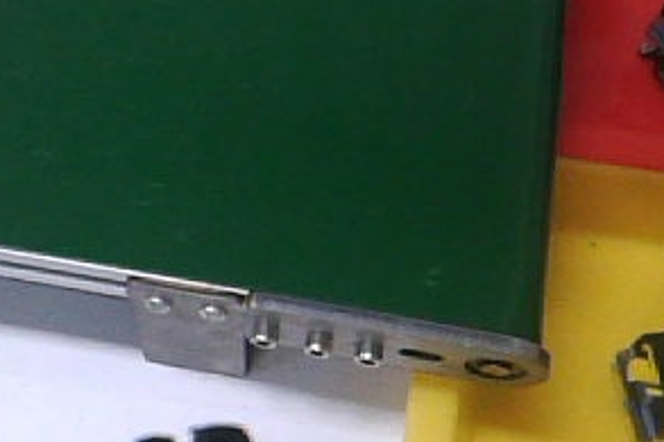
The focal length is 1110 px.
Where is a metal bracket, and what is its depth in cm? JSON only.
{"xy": [191, 323], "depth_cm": 32.1}
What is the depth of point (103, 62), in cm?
33.1
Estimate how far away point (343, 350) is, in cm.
30.7
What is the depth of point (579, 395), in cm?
35.4
